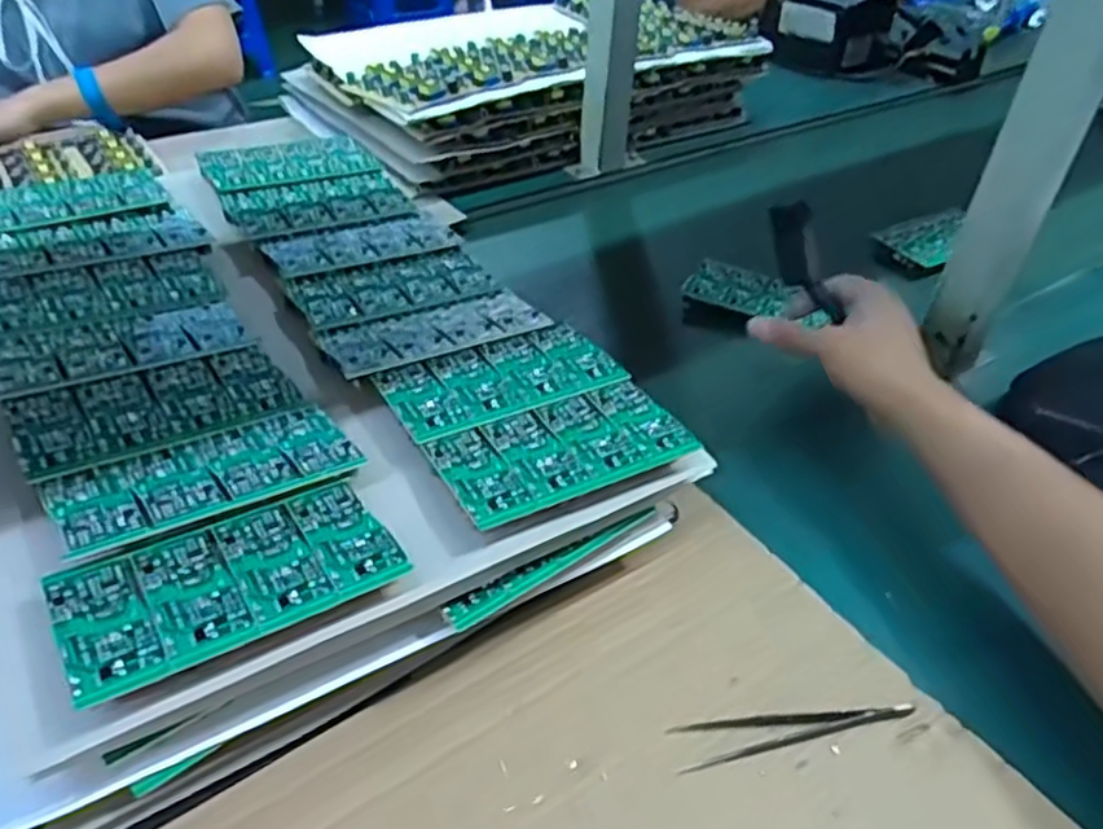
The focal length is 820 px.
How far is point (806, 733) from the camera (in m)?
0.415
